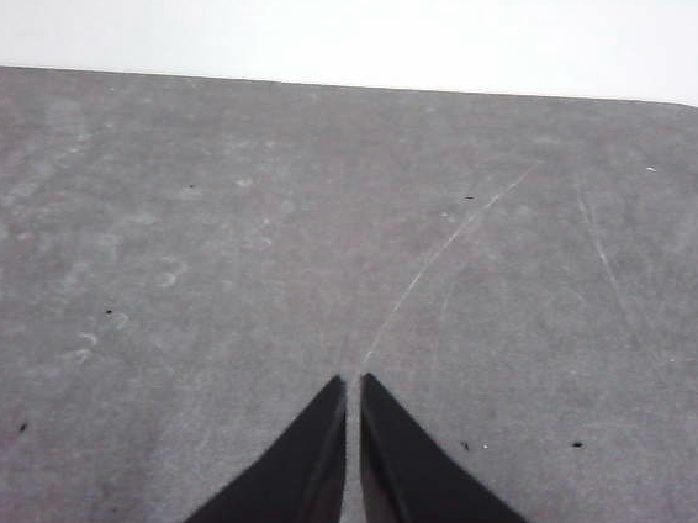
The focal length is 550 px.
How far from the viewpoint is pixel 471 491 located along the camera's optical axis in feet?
0.251

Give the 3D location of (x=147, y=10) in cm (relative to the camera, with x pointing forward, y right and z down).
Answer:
(62.3, -22.4, -28.0)

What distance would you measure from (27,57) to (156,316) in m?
0.501

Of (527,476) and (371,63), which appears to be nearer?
(527,476)

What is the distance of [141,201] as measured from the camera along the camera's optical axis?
414 mm

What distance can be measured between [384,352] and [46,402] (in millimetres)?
165

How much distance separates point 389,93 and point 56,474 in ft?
1.827

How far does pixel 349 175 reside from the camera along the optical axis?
18.79 inches

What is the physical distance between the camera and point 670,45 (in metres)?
0.667

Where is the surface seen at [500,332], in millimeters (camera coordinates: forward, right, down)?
(323, 88, 41)

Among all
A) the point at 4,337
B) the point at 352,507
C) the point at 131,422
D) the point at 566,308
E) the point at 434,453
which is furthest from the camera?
the point at 566,308

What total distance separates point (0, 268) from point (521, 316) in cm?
31.4

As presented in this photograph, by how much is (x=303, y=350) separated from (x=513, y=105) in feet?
1.624

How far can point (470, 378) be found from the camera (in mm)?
291

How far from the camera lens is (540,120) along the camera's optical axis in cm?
63.0

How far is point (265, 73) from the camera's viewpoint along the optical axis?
667mm

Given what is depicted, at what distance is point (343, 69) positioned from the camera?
0.668m

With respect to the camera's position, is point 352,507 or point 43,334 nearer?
point 352,507

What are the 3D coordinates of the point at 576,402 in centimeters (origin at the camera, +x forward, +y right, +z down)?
(28.3, 11.5, 7.2)

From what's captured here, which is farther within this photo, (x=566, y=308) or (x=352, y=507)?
(x=566, y=308)

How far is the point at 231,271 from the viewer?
13.81 inches

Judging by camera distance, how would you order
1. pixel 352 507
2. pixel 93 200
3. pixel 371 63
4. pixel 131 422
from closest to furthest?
pixel 352 507
pixel 131 422
pixel 93 200
pixel 371 63

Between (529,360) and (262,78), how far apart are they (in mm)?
500
